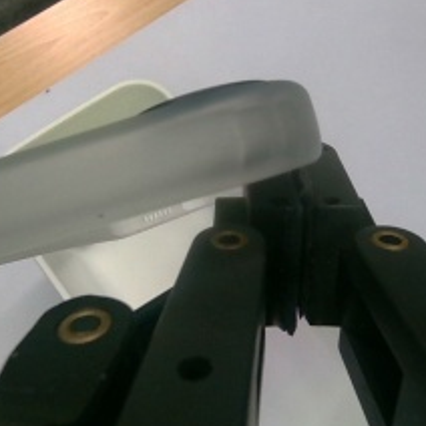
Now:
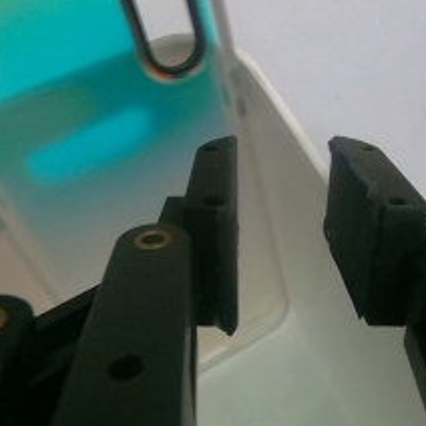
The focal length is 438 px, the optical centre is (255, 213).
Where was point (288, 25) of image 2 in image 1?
[214, 62]
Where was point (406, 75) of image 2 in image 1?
[301, 80]
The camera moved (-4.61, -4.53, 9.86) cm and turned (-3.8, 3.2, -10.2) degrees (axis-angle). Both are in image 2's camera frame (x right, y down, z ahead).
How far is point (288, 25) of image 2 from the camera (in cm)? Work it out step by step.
Match in image 1: (214, 62)
Lens distortion: small
With the camera's turn undone = (214, 62) rotated by (3.8, -3.2, 10.2) degrees = (219, 21)
Shift in x = 219 − 288 = -69 px
Pixels from centre = 219 − 255 = -36 px
Depth = (focal length × move right − pixels from centre × move ahead) ÷ shift = (438 × (-4.61) − (-36) × 9.86) ÷ (-69) = (-2019.18 − (-354.96)) ÷ (-69) = -1664.22 ÷ (-69) = 24.1 cm
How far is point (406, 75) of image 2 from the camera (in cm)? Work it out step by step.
Match in image 1: (301, 80)
Lens distortion: small
With the camera's turn undone = (301, 80) rotated by (3.8, -3.2, 10.2) degrees = (303, 57)
Shift in x = 303 − 406 = -103 px
Pixels from centre = 303 − 255 = 48 px
Depth = (focal length × move right − pixels from centre × move ahead) ÷ shift = (438 × (-4.61) − 48 × 9.86) ÷ (-103) = (-2019.18 − 473.28) ÷ (-103) = -2492.46 ÷ (-103) = 24.2 cm
